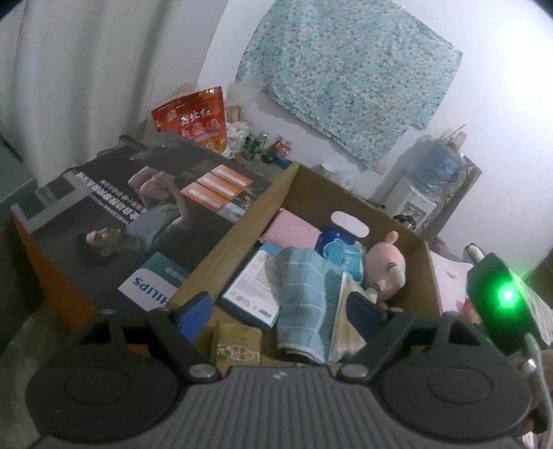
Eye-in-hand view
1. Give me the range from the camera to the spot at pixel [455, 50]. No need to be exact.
1.11 meters
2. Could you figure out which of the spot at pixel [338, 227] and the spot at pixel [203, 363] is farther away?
The spot at pixel [338, 227]
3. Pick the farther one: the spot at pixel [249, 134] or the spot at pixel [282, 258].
The spot at pixel [249, 134]
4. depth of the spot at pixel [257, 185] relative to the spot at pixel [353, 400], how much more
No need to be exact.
0.59 meters
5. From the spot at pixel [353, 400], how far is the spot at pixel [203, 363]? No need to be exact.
0.04 meters
